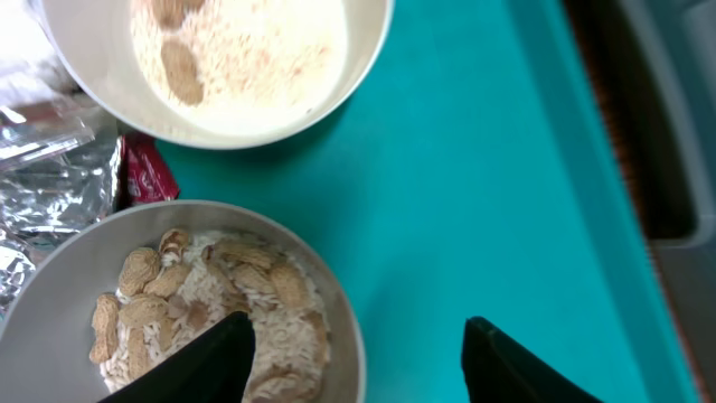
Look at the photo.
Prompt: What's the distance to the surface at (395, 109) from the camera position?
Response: 17.8 centimeters or so.

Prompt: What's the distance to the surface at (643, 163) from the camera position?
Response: 19.1 centimeters or so.

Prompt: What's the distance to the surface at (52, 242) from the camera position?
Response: 13.6 centimeters or so.

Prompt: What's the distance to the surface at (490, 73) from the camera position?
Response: 18.4 centimeters or so.

